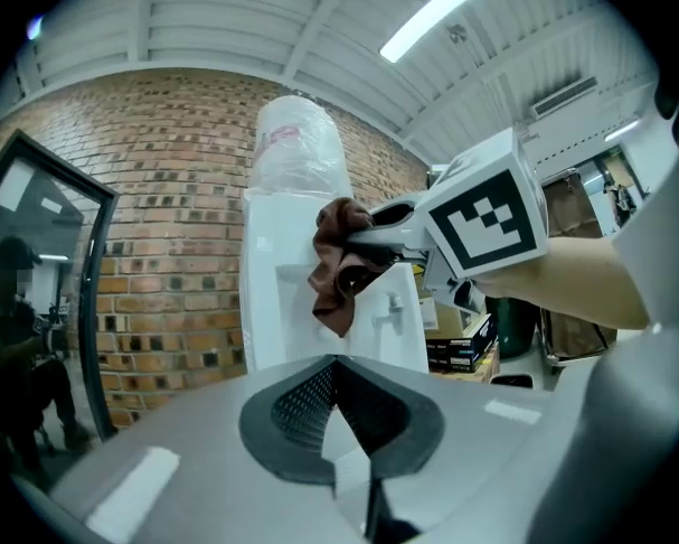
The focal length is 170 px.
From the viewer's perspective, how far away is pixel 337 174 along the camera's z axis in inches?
13.07

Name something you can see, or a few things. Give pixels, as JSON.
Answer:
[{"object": "strip light", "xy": [432, 17]}]

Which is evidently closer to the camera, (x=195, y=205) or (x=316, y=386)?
(x=316, y=386)

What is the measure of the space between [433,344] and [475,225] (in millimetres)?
837

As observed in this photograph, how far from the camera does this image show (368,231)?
7.06 inches

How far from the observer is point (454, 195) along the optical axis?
0.079m

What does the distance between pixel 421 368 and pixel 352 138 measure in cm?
154.6

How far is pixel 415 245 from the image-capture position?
0.127 meters

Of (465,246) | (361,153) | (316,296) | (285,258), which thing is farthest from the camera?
(361,153)

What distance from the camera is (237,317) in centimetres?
47.8

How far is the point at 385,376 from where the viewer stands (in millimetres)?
75

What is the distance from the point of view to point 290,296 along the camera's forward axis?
0.208 metres

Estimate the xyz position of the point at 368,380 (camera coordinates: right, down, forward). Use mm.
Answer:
(14, 51, 72)

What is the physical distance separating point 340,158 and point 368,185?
80.0 centimetres

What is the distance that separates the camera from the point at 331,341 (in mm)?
224

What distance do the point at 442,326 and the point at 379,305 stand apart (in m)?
0.578

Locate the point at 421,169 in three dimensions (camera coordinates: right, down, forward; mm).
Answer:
(1067, -1324, 1888)

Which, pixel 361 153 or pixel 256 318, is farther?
pixel 361 153
